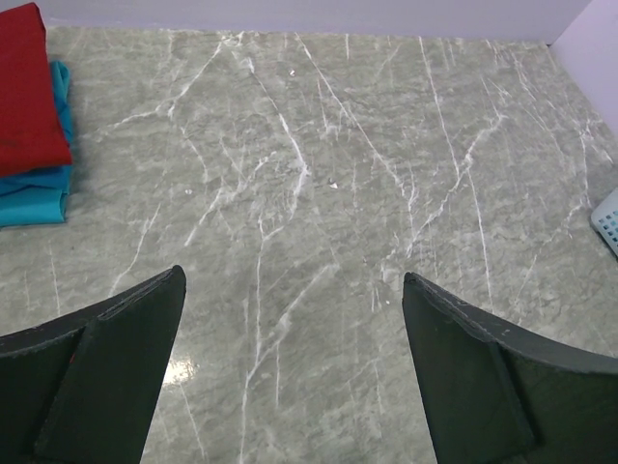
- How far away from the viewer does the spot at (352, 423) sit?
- The spot at (352, 423) lies at roughly 14.2 inches from the camera.
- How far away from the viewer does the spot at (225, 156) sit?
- The spot at (225, 156) lies at roughly 18.1 inches from the camera.
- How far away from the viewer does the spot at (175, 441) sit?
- The spot at (175, 441) lies at roughly 12.5 inches from the camera.
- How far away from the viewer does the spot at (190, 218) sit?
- The spot at (190, 218) lies at roughly 16.2 inches from the camera.
